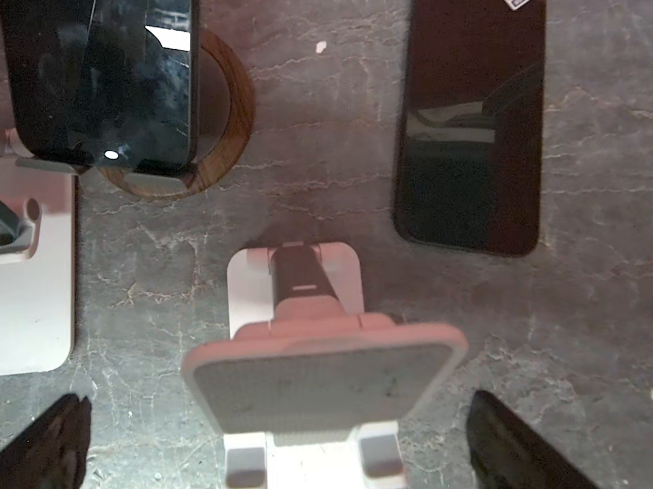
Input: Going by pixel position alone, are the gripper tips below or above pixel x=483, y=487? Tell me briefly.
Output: The gripper tips appear above pixel x=483, y=487 in the photo.
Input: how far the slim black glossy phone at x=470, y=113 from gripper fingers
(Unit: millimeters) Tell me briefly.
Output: Around 185 mm to the slim black glossy phone at x=470, y=113.
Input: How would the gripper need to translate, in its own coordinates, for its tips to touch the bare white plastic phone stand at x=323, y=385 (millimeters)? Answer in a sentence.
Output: 14 mm to the right, 2 mm up and 7 mm forward to get there.
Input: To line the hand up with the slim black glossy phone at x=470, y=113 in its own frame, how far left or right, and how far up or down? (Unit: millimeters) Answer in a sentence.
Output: To center the slim black glossy phone at x=470, y=113 on the tool axis, the gripper moves 110 mm to the right and 23 mm up.
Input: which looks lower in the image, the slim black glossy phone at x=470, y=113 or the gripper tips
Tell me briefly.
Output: In the image, the gripper tips appear lower than the slim black glossy phone at x=470, y=113.
